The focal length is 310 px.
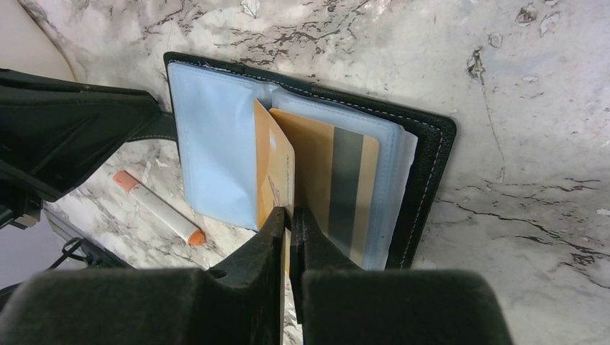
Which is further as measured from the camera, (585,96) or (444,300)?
(585,96)

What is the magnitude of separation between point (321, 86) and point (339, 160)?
1.31 inches

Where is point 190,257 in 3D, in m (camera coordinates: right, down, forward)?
(-0.108, 0.076, 0.285)

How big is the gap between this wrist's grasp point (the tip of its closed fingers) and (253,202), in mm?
34

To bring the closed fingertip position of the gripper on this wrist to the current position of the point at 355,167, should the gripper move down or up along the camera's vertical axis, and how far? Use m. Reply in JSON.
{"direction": "up", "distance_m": 0.021}

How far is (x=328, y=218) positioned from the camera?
5.64 inches

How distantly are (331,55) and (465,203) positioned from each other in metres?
0.077

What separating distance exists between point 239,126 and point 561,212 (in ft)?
0.444

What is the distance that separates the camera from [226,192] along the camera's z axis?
7.18 inches

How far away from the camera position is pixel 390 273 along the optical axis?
33 millimetres

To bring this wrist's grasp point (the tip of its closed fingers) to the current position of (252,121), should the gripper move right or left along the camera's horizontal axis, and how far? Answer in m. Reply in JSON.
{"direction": "left", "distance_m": 0.020}

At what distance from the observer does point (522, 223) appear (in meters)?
0.107

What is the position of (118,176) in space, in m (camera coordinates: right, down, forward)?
(-0.180, 0.002, 0.295)

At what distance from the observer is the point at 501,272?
11.8 centimetres

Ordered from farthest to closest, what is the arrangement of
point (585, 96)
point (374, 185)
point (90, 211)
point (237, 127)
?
point (90, 211) → point (237, 127) → point (374, 185) → point (585, 96)

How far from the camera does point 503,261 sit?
11.6 cm

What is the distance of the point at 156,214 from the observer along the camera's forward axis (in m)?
0.263

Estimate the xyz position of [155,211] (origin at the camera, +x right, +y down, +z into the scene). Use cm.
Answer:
(-13.0, 3.2, 26.4)

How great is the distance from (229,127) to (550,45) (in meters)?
0.133

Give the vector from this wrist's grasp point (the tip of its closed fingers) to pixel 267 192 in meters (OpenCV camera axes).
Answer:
(-0.012, -0.010, 0.004)

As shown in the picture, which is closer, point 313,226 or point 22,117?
point 313,226

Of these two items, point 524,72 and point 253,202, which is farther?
point 253,202

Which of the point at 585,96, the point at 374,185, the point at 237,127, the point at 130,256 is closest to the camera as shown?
the point at 585,96

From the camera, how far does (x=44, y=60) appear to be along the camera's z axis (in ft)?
0.870

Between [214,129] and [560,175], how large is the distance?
0.150 meters

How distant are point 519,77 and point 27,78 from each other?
0.239 meters

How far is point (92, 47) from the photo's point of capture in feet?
0.799
